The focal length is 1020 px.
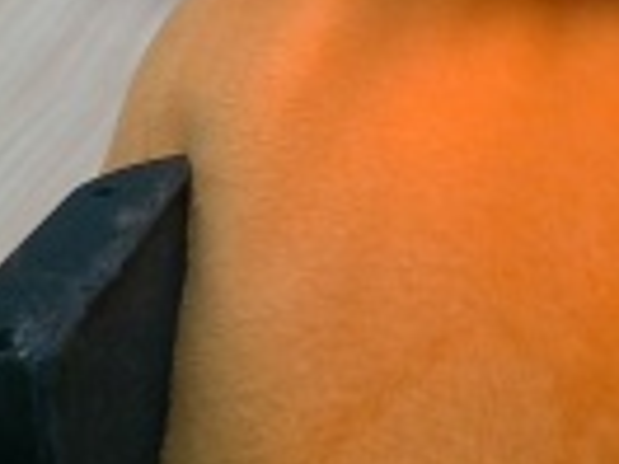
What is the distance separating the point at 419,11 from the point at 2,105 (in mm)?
213

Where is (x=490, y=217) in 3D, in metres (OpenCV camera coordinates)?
(0.014, -0.001, 0.079)

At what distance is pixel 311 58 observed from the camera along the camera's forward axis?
0.286 feet

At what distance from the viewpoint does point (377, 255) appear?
0.079 m

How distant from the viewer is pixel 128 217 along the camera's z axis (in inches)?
3.20

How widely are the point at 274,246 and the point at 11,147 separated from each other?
20.2cm

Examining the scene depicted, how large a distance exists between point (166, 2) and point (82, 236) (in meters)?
0.233

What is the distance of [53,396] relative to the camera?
2.63 inches

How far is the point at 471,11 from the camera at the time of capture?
0.101 meters

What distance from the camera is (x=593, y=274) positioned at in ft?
0.252

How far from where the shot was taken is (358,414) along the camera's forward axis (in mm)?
76

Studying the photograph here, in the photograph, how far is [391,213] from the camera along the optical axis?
0.080 metres

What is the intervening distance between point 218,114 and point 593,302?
36 mm

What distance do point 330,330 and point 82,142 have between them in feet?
0.652

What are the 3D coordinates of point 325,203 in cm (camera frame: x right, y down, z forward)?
(0.2, -0.2, 8.2)

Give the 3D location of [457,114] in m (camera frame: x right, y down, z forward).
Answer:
(0.014, -0.011, 0.092)

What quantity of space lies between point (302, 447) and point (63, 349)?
0.78 inches

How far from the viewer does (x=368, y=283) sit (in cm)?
7.9
